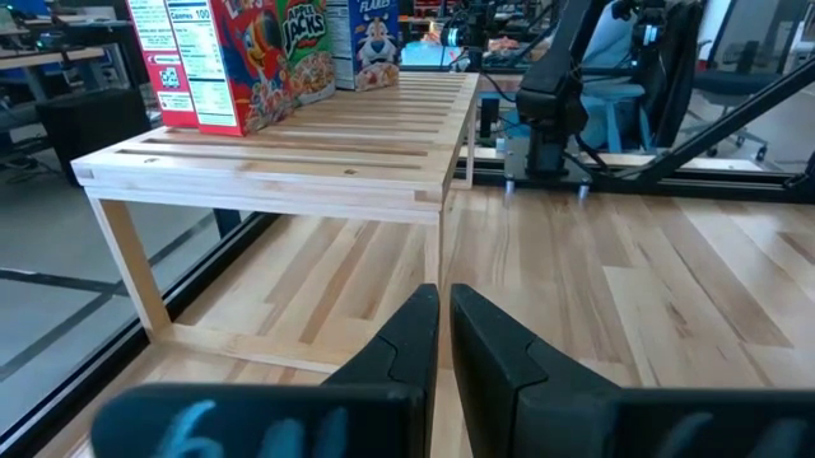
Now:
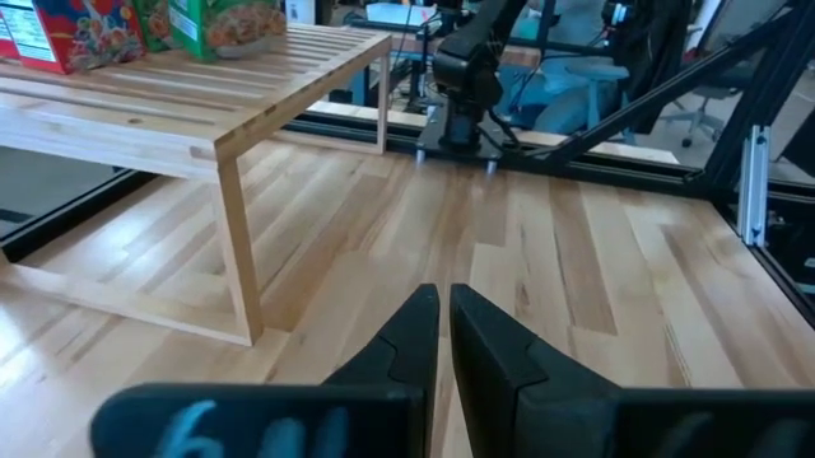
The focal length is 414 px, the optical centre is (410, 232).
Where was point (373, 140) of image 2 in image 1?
[462, 176]
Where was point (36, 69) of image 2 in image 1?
[214, 135]
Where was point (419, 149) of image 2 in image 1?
[508, 180]
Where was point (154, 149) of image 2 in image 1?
[375, 197]
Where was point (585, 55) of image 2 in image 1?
[614, 77]
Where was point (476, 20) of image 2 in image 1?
[554, 52]
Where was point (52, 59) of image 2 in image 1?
[233, 123]
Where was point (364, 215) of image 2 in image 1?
[482, 249]
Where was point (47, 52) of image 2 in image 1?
[229, 118]
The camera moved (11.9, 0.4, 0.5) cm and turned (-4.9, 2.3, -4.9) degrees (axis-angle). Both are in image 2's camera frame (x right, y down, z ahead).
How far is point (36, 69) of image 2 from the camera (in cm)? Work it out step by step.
In image 1: (214, 135)
Lens distortion: small
Corrected for the turn = (214, 135) rotated by (4.9, -2.3, 4.9) degrees = (199, 76)
Disparity in x = 199 - 36 = 163 px
Pixels from centre = 199 - 410 = -211 px
Depth = (focal length * move right - pixels from centre * move ahead) / disparity = (414 * 11.9 - (-211) * 0.5) / 163 = (4926.6 - (-105.5)) / 163 = 5032.1 / 163 = 30.9 cm
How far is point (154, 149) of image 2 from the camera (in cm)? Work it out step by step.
In image 1: (375, 197)
Lens distortion: small
Corrected for the turn = (375, 197) rotated by (4.9, -2.3, 4.9) degrees = (362, 157)
Disparity in x = 362 - 154 = 208 px
Pixels from centre = 362 - 410 = -48 px
Depth = (focal length * move right - pixels from centre * move ahead) / disparity = (414 * 11.9 - (-48) * 0.5) / 208 = (4926.6 - (-24)) / 208 = 4950.6 / 208 = 23.8 cm
